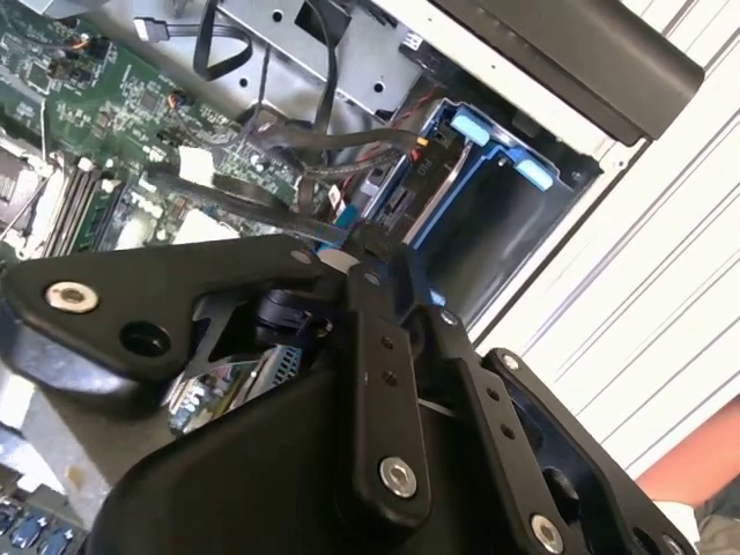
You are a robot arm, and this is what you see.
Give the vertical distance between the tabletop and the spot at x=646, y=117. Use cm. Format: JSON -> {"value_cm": 16.5}
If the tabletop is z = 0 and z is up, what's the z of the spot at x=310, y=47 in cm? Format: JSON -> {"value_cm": 8.7}
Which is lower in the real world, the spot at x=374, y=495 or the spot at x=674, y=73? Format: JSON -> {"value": "spot at x=674, y=73"}
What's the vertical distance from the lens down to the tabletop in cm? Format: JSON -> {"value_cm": 34.3}
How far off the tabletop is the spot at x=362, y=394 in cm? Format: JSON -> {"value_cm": 27.9}
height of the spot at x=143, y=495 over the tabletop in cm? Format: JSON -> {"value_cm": 30.2}
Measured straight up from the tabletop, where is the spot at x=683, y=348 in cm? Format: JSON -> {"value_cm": 0.0}
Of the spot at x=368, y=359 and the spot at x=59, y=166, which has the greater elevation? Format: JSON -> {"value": "spot at x=368, y=359"}
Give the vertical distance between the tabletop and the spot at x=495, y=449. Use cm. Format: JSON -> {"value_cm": 28.1}
